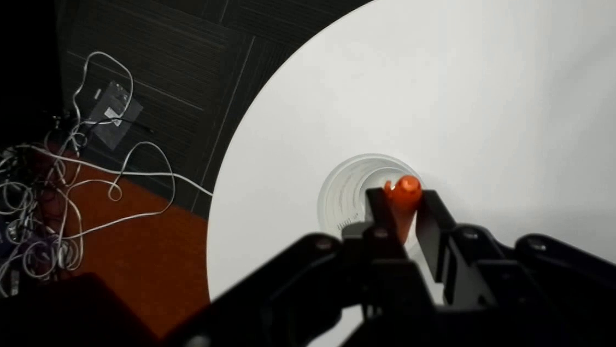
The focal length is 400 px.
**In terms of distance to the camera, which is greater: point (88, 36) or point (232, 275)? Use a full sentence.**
Between point (88, 36) and point (232, 275), the more distant from the lens is point (88, 36).

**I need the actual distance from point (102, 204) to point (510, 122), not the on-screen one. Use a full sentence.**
Between point (102, 204) and point (510, 122), the distance is 1463 millimeters.

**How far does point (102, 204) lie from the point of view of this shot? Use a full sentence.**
Relative to the camera, point (102, 204) sits at a depth of 1492 millimeters.

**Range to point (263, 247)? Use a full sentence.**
Point (263, 247) appears at a camera distance of 473 millimeters.

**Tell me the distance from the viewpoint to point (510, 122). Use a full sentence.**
Along the camera's viewing axis, point (510, 122) is 382 millimeters out.

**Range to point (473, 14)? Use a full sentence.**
The z-distance from the camera to point (473, 14) is 390 millimeters.

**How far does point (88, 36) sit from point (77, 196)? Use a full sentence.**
distance from point (77, 196) to point (88, 36) is roughly 578 millimeters

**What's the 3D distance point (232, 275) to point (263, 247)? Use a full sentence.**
Point (232, 275) and point (263, 247) sit about 55 millimeters from each other.

